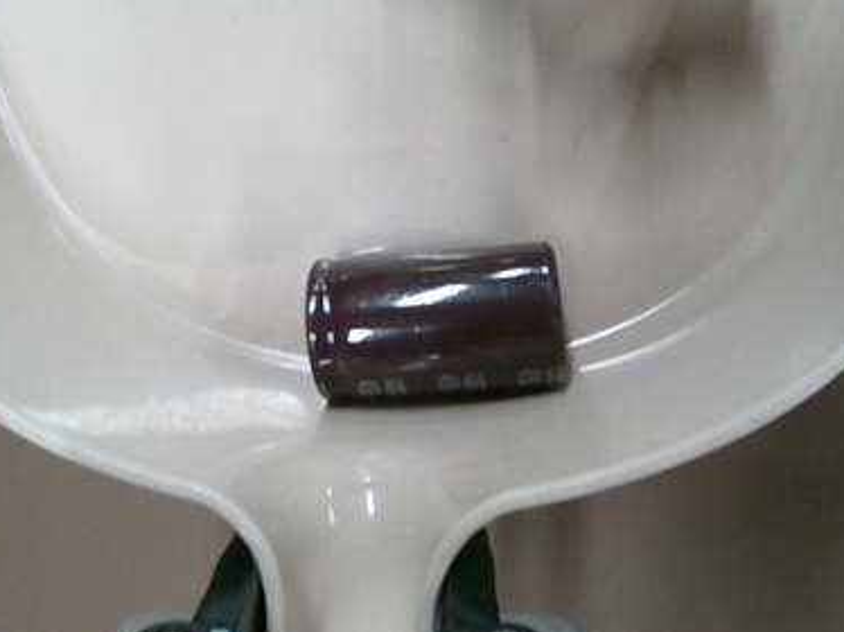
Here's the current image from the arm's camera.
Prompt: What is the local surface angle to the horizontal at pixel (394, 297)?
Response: Approximately 11 degrees.

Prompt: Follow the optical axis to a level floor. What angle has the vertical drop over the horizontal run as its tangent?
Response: Approximately 76 degrees.

